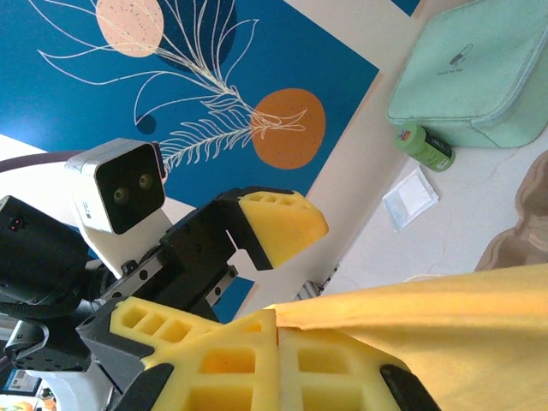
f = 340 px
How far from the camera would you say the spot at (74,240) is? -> 23.2 cm
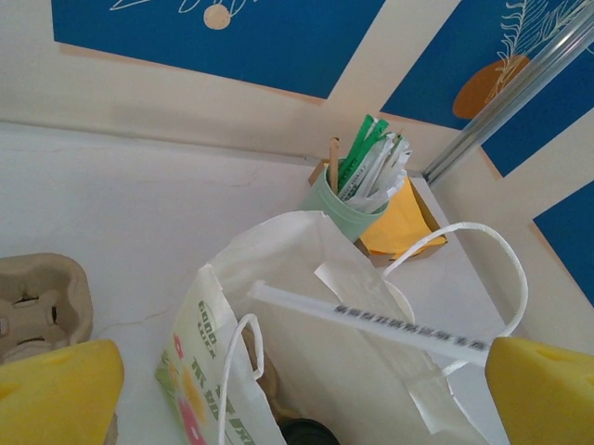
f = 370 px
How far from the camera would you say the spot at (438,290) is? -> 68.8 cm
